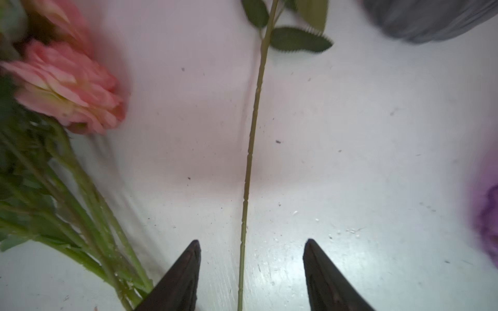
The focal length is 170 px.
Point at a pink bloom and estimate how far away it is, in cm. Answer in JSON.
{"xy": [66, 90], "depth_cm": 12.7}
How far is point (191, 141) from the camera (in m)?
0.169
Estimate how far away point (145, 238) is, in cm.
17.2
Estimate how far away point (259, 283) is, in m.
0.162
